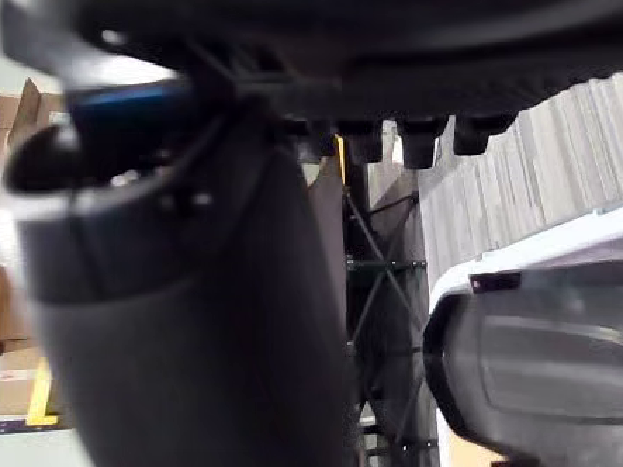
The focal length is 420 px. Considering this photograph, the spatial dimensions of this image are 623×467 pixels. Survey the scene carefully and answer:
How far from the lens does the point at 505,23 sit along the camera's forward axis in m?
0.049

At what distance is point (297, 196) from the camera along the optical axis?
0.066 m

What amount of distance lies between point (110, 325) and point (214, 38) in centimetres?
3.8

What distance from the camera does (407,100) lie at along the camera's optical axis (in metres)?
0.068

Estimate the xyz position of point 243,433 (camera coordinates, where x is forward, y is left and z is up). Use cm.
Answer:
(6.2, 0.9, -2.8)

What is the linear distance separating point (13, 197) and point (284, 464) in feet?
0.169

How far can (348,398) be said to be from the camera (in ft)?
0.251

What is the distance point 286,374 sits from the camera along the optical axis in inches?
2.50

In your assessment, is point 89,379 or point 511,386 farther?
point 511,386

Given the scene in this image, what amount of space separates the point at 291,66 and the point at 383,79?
13mm

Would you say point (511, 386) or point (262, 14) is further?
point (511, 386)

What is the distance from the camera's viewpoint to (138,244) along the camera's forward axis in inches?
2.06

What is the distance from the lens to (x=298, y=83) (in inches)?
2.38

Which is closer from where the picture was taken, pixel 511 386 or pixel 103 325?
pixel 103 325

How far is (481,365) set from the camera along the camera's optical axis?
0.379 m

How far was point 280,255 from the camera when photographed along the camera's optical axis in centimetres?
6.1

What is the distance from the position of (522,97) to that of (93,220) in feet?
0.216

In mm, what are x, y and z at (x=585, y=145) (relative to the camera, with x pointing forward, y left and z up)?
(887, -612, 194)

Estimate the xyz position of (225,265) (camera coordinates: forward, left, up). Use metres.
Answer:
(0.056, 0.011, -0.004)

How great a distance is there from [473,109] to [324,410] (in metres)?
0.057

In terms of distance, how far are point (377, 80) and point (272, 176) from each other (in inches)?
0.81
